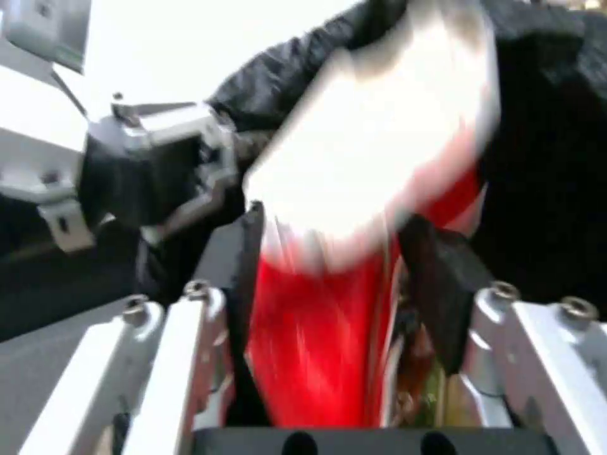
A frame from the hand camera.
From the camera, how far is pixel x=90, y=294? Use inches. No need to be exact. roughly 22 in
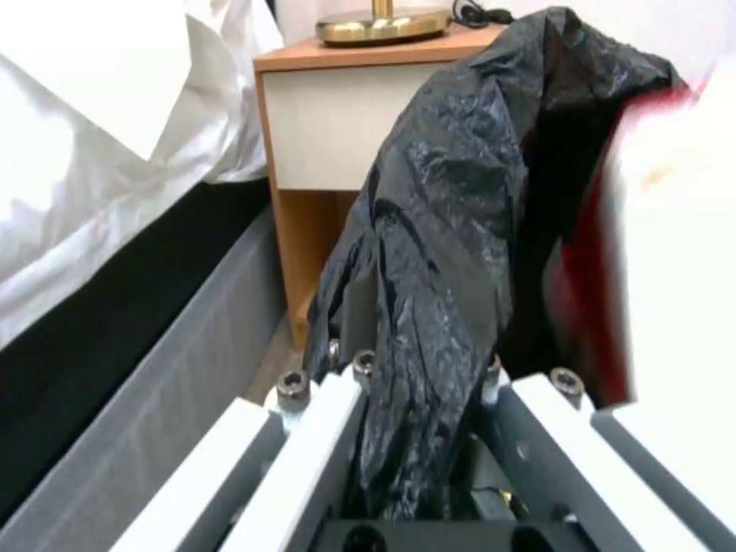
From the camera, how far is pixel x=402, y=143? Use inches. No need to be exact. roughly 5 in
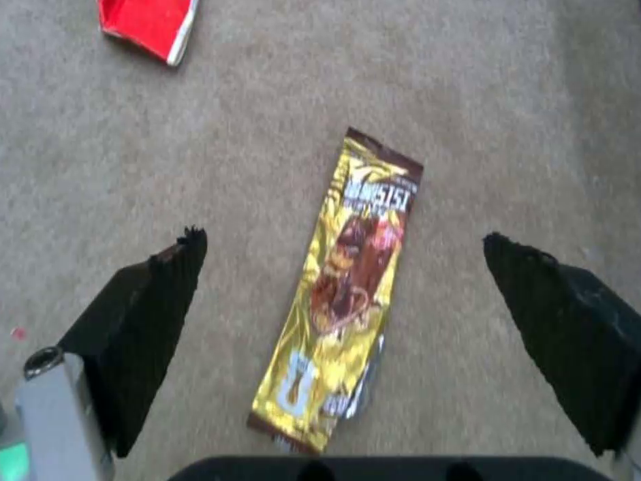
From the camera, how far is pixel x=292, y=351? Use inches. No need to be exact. roughly 9 in
